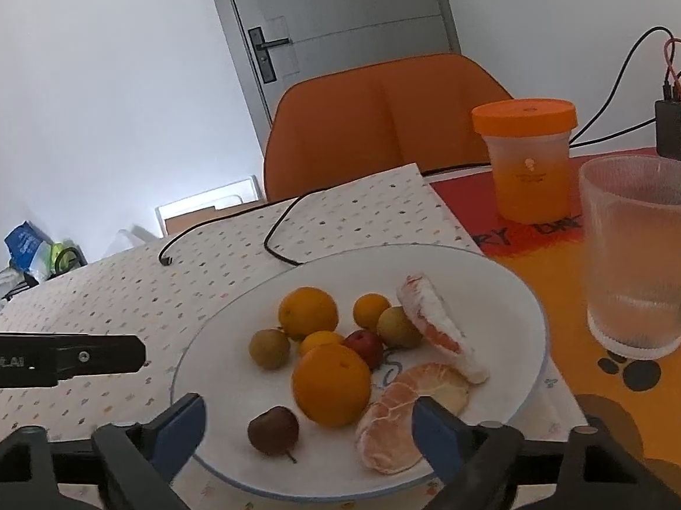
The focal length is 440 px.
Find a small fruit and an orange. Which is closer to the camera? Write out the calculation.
Small fruit: pixel (269, 348), depth ≈ 25.7 cm
Orange: pixel (331, 382), depth ≈ 20.6 cm
Compare the depths: 20.6 < 25.7
Answer: orange
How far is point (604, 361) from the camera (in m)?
0.204
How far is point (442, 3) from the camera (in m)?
1.341
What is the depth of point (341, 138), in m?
0.712
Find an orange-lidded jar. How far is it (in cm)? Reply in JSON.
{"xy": [526, 134], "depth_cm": 31.4}
